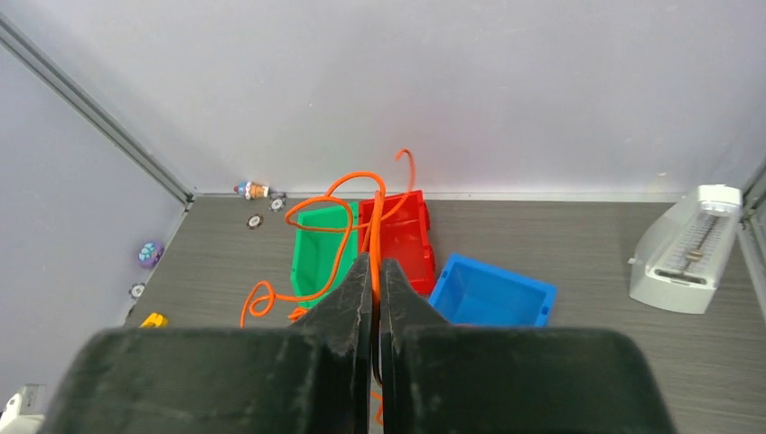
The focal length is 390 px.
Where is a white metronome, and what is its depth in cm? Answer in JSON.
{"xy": [679, 259], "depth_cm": 49.7}
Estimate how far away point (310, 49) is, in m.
0.587
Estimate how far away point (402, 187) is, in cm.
81.2
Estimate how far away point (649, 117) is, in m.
0.559
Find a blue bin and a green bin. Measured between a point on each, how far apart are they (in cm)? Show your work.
Blue bin: pixel (482, 296), depth ≈ 62.1 cm
Green bin: pixel (317, 244), depth ≈ 77.6 cm
Offset across the image ≈ 29.8 cm
Depth offset = 77.6 − 62.1 = 15.5 cm
Distance = √(offset across the image² + depth offset²) = √(29.8² + 15.5²) = 33.6 cm
